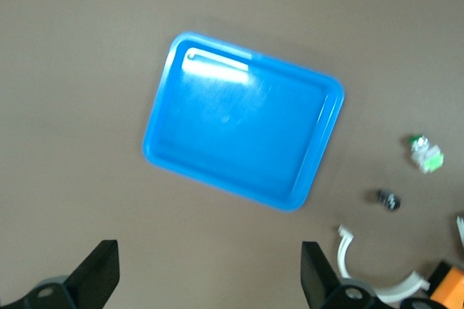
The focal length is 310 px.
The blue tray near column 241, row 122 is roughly 33 cm across.
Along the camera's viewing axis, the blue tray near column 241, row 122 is 61 cm out.
